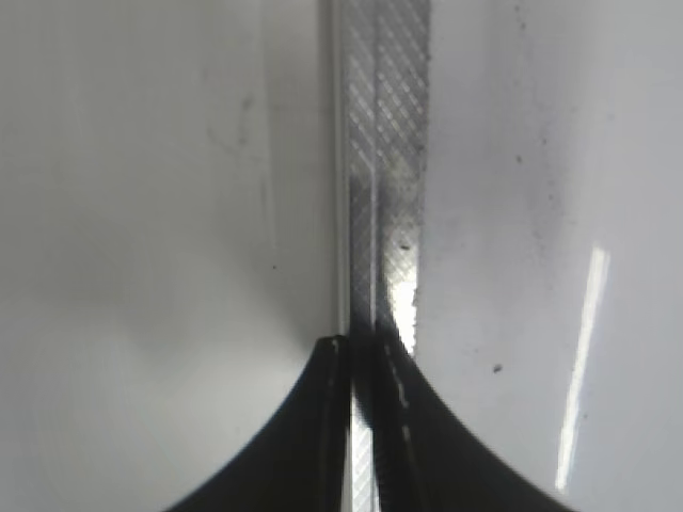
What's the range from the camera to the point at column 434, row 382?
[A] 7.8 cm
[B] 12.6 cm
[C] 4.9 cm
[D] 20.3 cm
[B] 12.6 cm
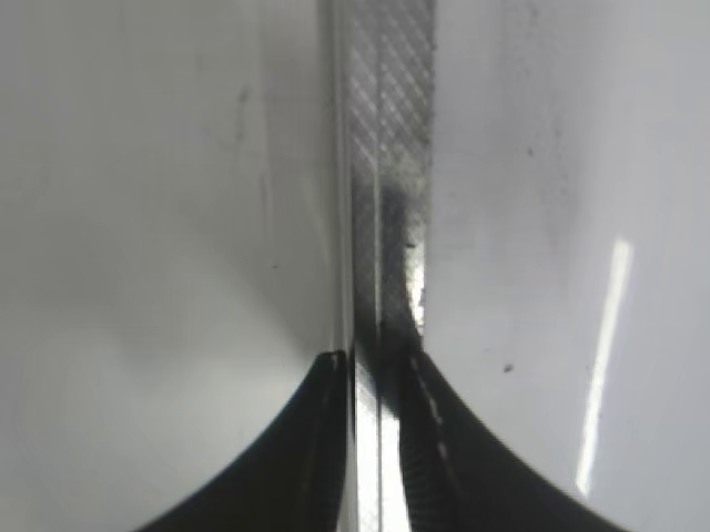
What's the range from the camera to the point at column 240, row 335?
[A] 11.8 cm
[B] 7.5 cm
[A] 11.8 cm
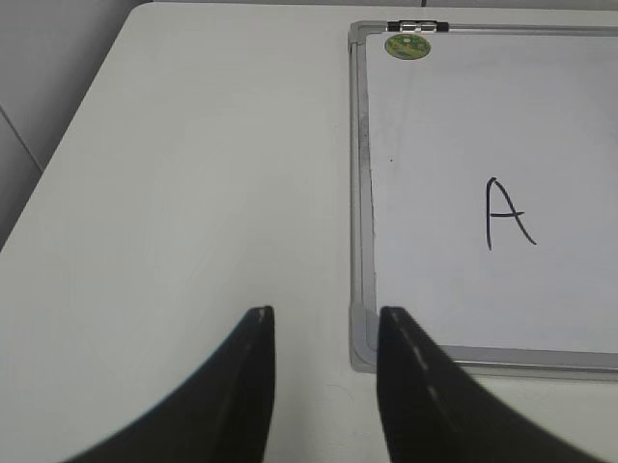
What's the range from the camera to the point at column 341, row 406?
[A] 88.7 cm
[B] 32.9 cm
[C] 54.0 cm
[B] 32.9 cm
